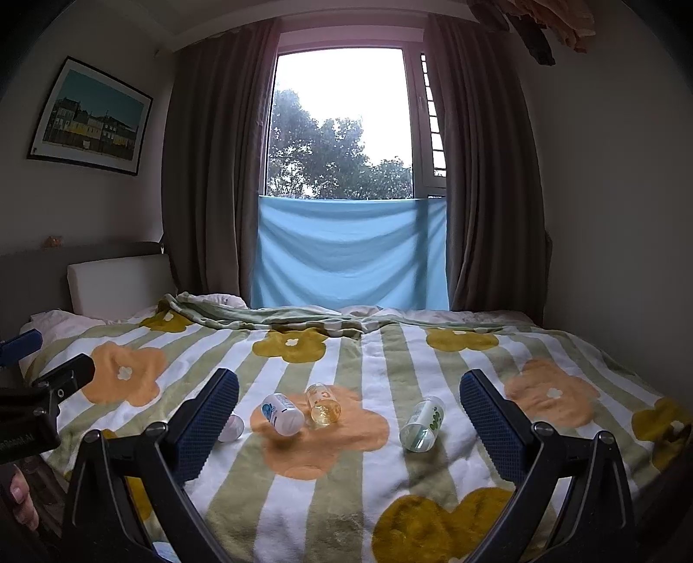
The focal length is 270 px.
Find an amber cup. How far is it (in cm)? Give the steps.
Pixel: (323, 406)
Edges: (309, 407), (337, 401)
Size in the image = √((337 - 309)² + (407 - 401)²) = 29 px
Actual size ≈ 6.0 cm
Depth = focal length × actual size / size in the image = 270 × 6.0 / 29 = 55.9 cm
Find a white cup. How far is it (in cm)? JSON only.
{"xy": [283, 414], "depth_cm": 43.1}
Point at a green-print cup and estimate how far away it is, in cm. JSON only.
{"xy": [422, 425], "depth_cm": 38.8}
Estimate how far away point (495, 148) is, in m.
1.052
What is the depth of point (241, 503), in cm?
26.4
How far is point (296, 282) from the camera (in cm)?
141.3
